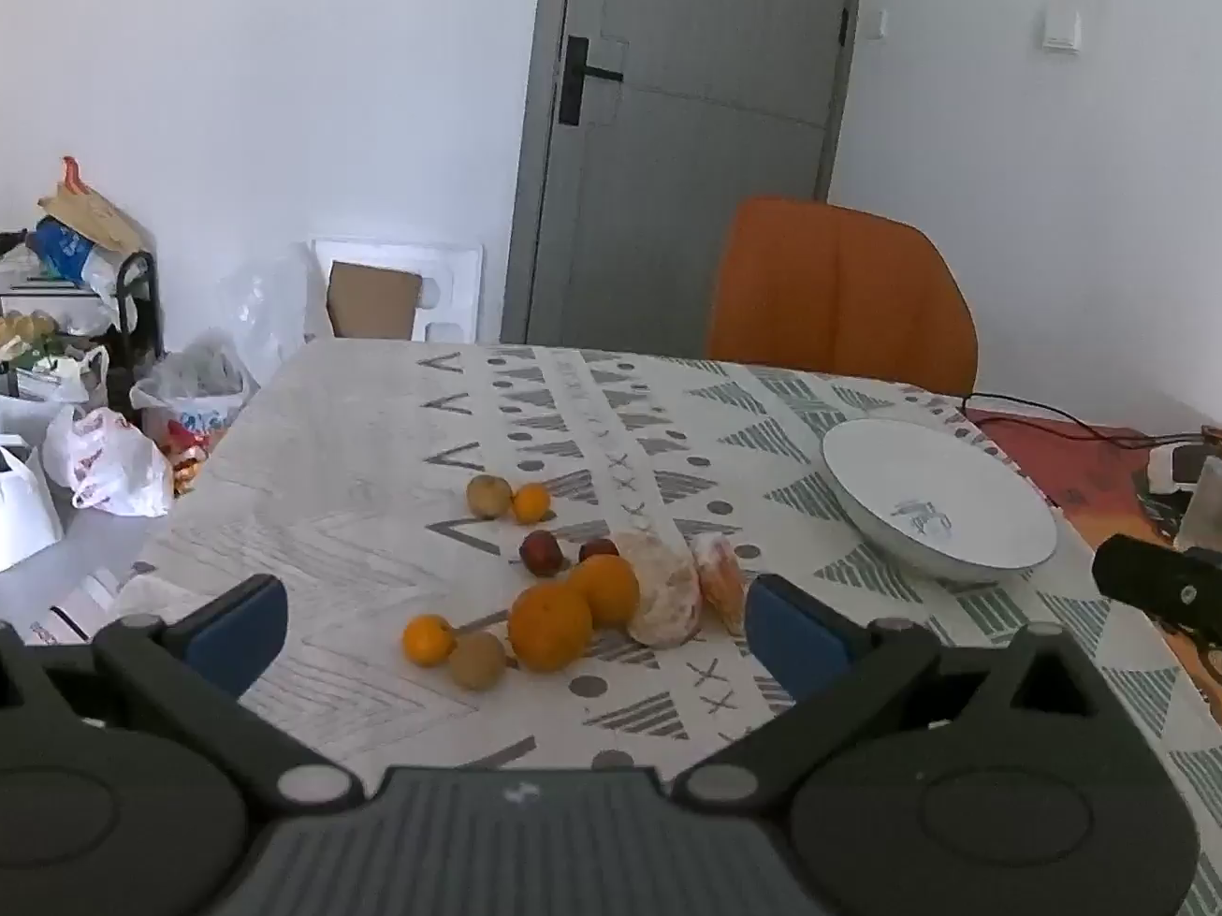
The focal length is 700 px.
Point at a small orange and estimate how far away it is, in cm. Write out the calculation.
Position in the image: (550, 624)
Endpoints: (510, 642), (589, 610)
Size in the image = √((589 − 510)² + (642 − 610)²) = 85 px
Physical size ≈ 4.0 cm
Depth = focal length × physical size / size in the image = 700 × 4.0 / 85 = 32.9 cm
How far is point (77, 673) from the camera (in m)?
0.078
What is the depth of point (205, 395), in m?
1.656
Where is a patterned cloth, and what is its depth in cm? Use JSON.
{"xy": [337, 485], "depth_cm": 44.1}
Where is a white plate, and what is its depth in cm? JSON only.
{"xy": [945, 506], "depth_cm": 48.8}
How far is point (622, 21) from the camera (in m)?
1.586
